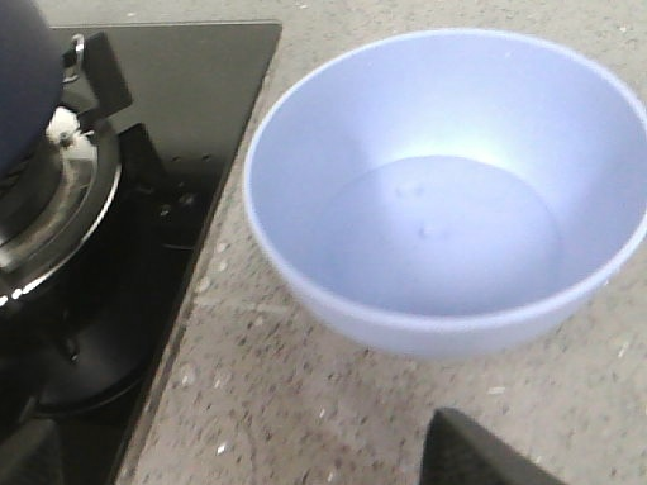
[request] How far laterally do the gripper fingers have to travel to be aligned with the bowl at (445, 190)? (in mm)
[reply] Roughly 96 millimeters right.
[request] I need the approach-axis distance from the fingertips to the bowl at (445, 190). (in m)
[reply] 0.191 meters.
